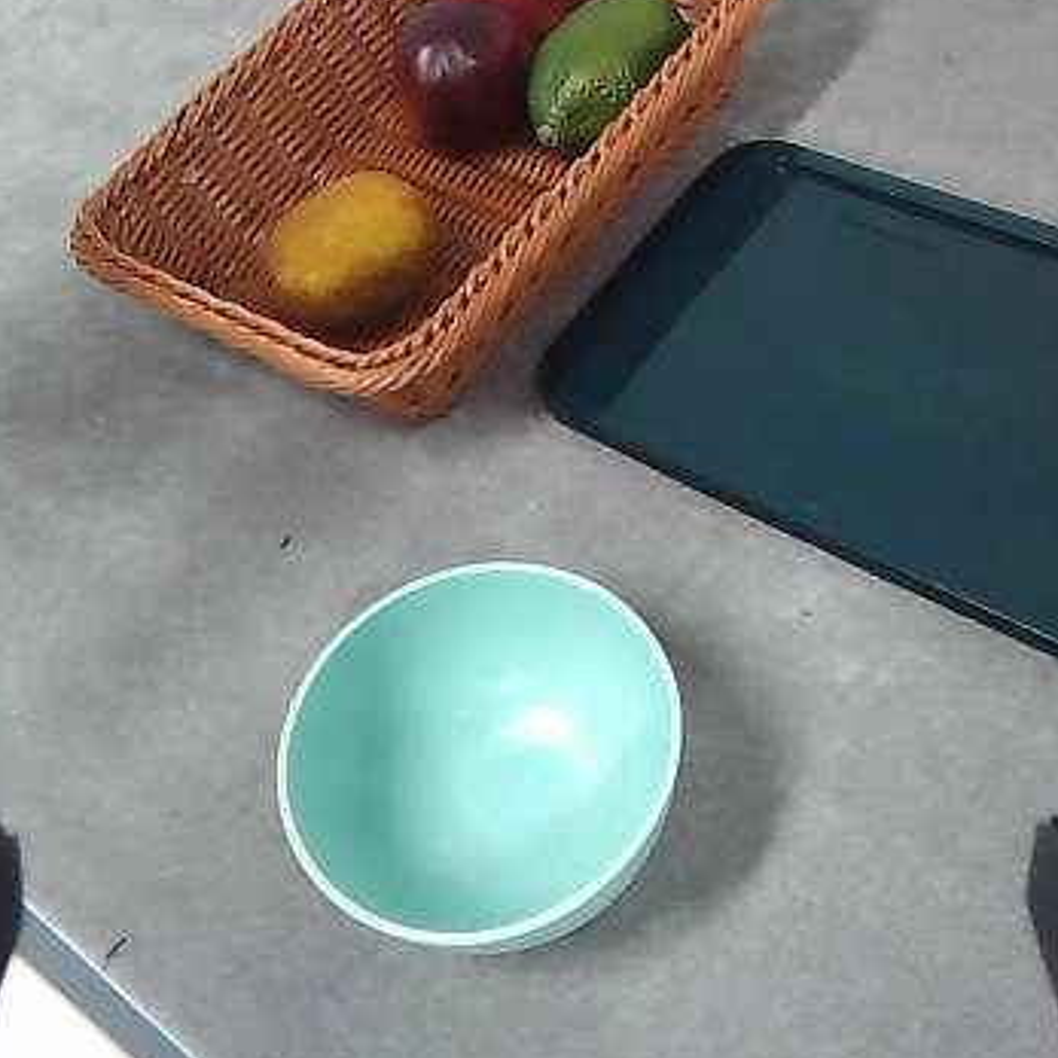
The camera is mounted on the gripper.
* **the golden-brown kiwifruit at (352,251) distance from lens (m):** 0.531
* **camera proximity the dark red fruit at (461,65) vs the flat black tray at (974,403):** flat black tray
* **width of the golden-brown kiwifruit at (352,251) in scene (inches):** 2.8
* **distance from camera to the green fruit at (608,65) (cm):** 54.8
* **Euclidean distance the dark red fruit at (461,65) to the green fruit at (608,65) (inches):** 2.4
